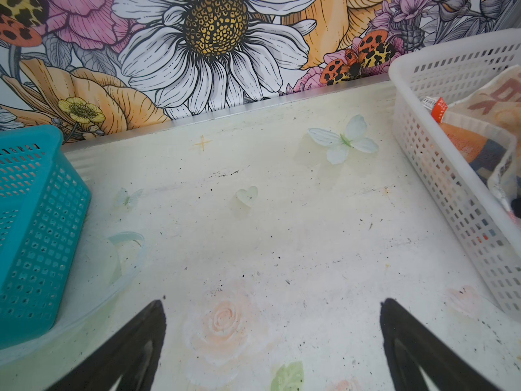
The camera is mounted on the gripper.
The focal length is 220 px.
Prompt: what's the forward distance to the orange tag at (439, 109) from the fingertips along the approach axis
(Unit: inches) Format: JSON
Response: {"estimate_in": 10}

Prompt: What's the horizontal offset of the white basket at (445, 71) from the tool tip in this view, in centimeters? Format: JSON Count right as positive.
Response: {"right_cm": 26}

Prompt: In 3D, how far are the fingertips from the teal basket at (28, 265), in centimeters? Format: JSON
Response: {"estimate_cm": 30}

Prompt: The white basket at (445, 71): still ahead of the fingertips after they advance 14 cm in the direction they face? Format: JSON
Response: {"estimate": true}

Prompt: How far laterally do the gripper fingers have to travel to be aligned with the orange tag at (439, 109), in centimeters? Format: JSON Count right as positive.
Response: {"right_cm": 23}

